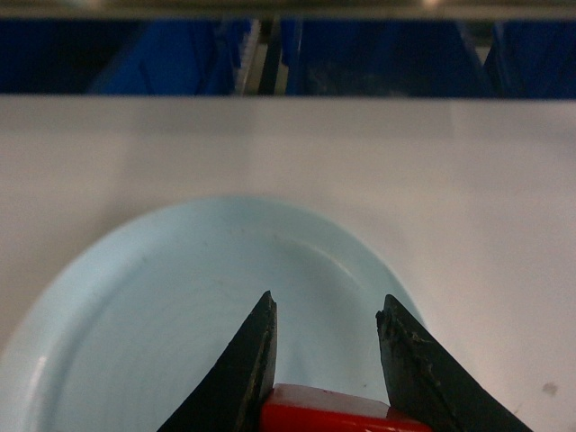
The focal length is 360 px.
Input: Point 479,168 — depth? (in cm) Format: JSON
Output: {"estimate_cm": 22.1}
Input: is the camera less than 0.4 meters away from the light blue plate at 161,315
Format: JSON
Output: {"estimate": true}
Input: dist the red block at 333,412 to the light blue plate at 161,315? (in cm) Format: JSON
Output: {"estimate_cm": 13.5}
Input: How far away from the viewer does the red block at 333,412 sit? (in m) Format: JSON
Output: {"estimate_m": 0.067}
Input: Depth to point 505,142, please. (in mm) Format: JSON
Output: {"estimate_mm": 231}
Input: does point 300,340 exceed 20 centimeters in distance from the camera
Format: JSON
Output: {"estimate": false}
